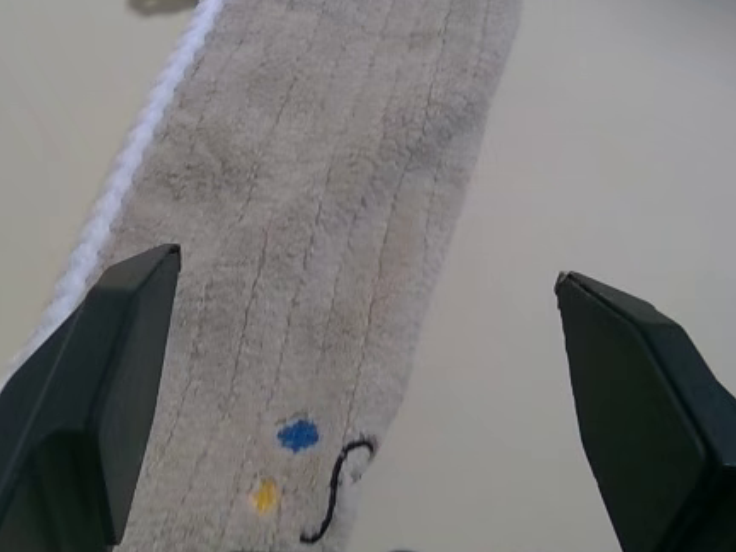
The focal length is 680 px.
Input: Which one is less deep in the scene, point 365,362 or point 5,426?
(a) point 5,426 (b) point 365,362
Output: (a)
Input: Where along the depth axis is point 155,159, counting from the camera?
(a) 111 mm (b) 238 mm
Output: (b)
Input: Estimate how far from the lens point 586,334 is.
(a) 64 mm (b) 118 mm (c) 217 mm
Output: (b)
